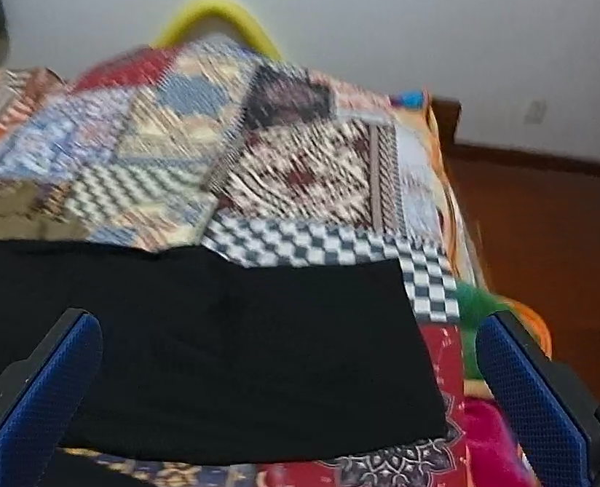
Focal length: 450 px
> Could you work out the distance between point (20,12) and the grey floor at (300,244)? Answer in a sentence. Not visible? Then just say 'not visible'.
not visible
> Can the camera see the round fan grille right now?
no
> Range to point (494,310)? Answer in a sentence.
Measured from the camera, point (494,310) is 0.43m away.
